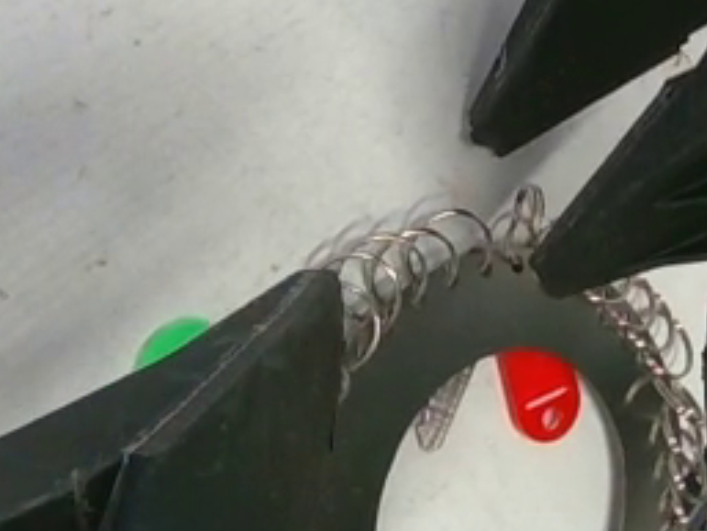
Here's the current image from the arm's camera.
From the lens, pixel 122,72 is about 0.233 m away.
The distance between the lens and pixel 669,441 is 0.321 m.
Along the camera's viewing axis, pixel 628,174 is 0.228 m out.
The depth of pixel 235,326 is 0.126 m.
The z-distance from the camera to pixel 515,130 is 0.274 m.
The range from the camera to pixel 243,149 is 0.248 m.
The depth of pixel 411,114 is 0.273 m.
